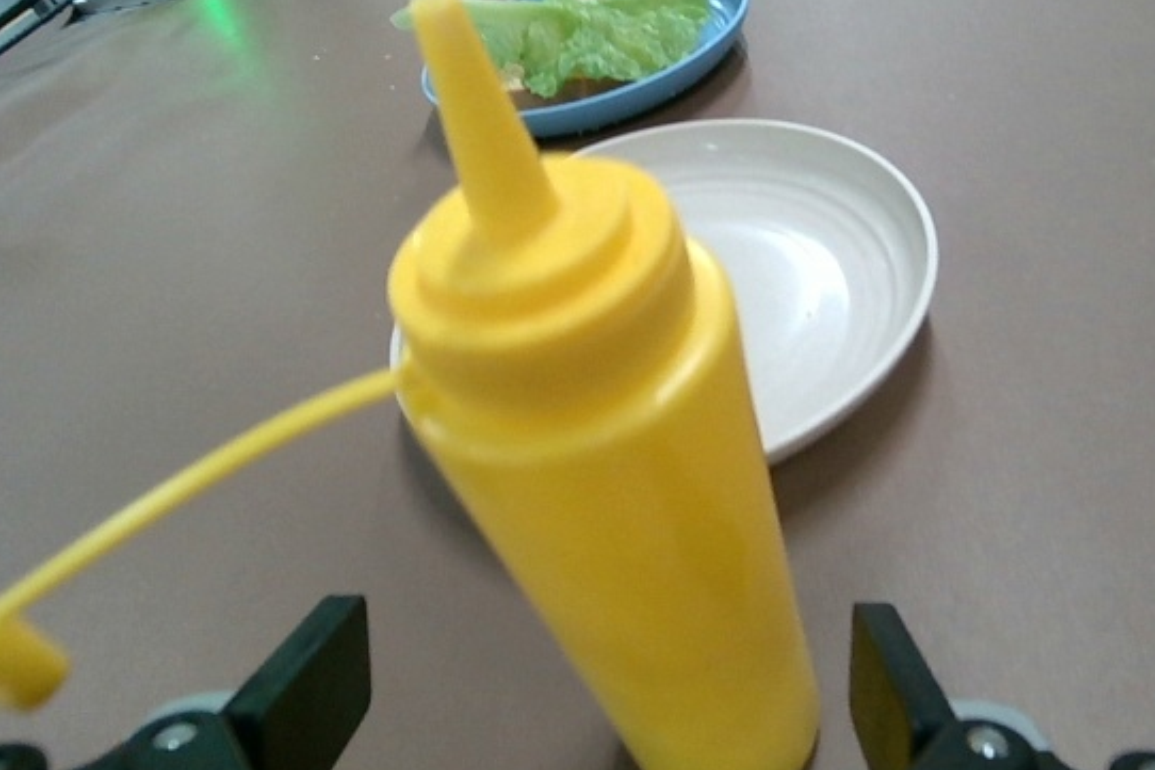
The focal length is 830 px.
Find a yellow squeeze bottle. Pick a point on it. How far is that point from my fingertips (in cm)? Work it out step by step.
Where the fingertips would meet: pixel (618, 620), depth: about 16.4 cm
Yellow squeeze bottle: pixel (574, 380), depth: about 9.1 cm
Forward = object depth - fingertip depth = 9.1 - 16.4 = -7.3 cm
Right of the fingertips: about 0.0 cm
Down from the fingertips: about -5.3 cm
Distance = sqrt(forward^2 + right^2 + down^2) = sqrt((-7.3)^2 + 0.0^2 + (-5.3)^2) = 9.0 cm
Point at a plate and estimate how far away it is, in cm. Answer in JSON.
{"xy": [597, 111], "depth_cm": 42.1}
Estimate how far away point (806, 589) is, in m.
0.222
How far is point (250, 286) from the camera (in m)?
0.406
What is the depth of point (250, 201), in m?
0.475
